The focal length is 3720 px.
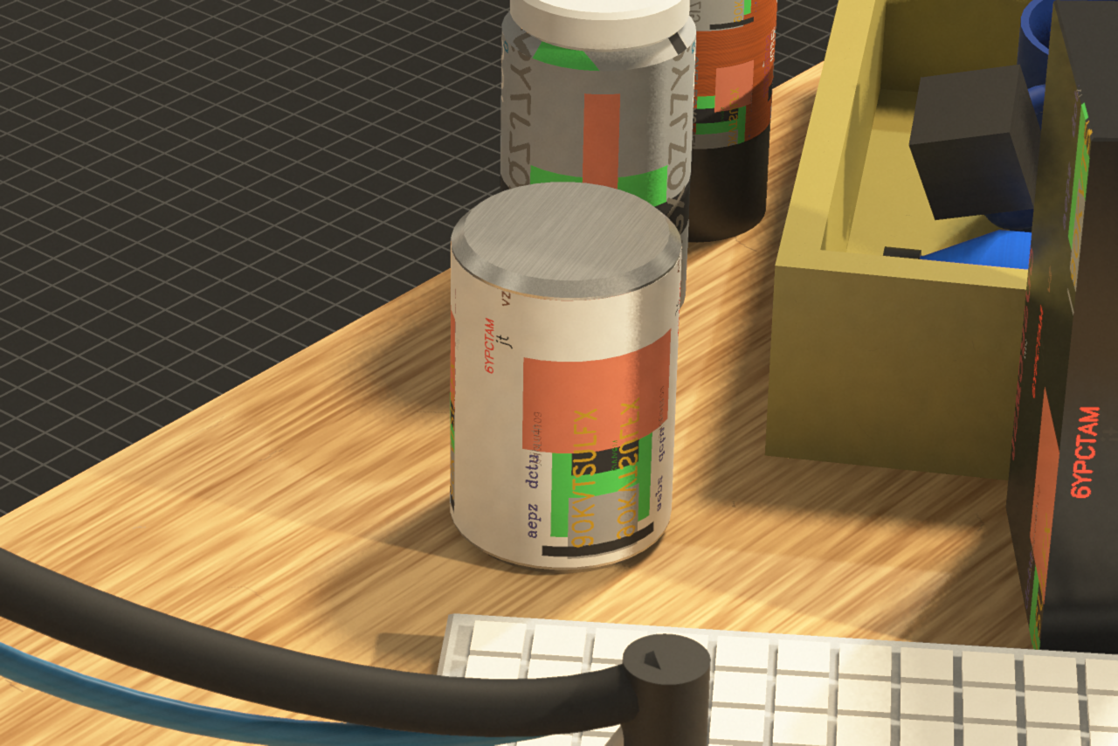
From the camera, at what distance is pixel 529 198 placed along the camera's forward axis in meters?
1.208

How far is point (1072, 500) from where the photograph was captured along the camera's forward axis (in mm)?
1141

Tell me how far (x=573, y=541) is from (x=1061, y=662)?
165 millimetres

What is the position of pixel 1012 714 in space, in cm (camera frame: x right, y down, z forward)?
(13.7, 10.3, 112.7)

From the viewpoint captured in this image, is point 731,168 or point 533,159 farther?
point 731,168

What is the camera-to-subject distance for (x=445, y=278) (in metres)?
1.387

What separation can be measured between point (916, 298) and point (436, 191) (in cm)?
150.4

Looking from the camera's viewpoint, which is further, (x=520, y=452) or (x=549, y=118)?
(x=549, y=118)

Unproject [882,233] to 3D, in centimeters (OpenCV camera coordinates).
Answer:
(12.3, -5.3, 141.6)

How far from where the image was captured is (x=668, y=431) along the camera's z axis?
3.981 ft

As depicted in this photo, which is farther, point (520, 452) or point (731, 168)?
point (731, 168)

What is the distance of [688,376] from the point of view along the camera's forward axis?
4.359 ft

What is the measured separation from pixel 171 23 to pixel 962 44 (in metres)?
1.540

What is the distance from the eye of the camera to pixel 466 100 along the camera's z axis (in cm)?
285.8

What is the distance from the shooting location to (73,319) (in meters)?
2.558

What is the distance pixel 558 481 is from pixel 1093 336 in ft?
0.610

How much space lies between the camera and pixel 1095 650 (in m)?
1.170
